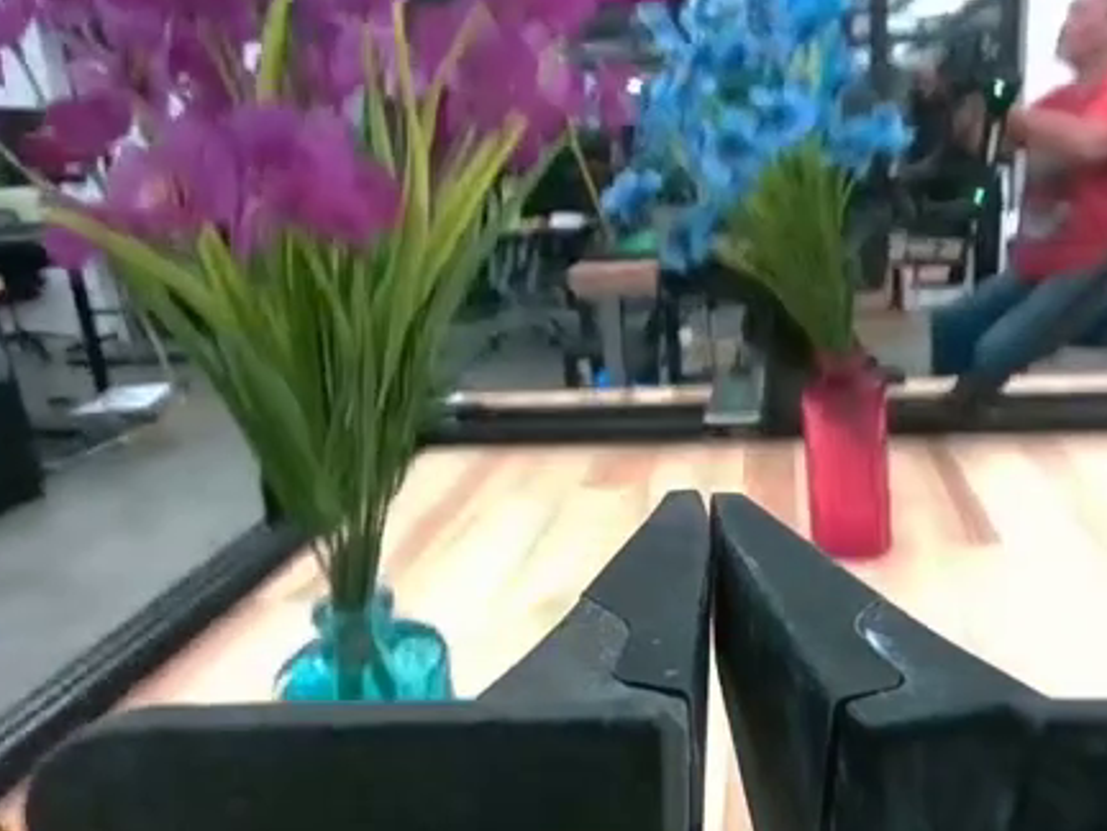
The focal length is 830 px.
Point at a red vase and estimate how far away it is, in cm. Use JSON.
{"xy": [844, 396], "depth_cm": 50.8}
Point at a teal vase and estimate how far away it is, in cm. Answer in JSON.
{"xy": [372, 660], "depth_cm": 28.0}
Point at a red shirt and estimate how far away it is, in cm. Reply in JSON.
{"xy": [1062, 214], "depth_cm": 219.2}
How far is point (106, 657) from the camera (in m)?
0.452
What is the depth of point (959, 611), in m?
0.465
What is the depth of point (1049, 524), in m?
0.557
